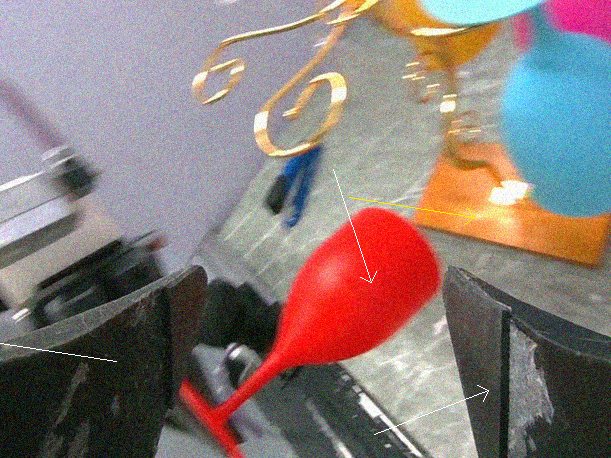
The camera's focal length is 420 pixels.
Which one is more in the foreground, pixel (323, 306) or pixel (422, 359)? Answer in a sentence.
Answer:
Comparing how far pixel (323, 306) and pixel (422, 359) are from the camera, the nearer is pixel (323, 306).
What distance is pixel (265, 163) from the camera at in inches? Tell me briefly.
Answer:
The photo places pixel (265, 163) at a depth of 32.9 inches.
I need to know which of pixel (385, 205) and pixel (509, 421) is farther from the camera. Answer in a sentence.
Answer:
Comparing how far pixel (385, 205) and pixel (509, 421) are from the camera, the farther is pixel (385, 205).
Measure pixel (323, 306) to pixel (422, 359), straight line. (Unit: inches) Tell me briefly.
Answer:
distance from pixel (323, 306) to pixel (422, 359) is roughly 10.4 inches
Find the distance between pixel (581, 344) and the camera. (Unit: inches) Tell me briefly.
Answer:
The camera is separated from pixel (581, 344) by 2.9 inches.
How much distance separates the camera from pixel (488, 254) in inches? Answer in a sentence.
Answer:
The distance from the camera to pixel (488, 254) comes out to 17.9 inches.
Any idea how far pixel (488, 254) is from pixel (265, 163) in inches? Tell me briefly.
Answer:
Pixel (488, 254) and pixel (265, 163) sit about 19.8 inches from each other.
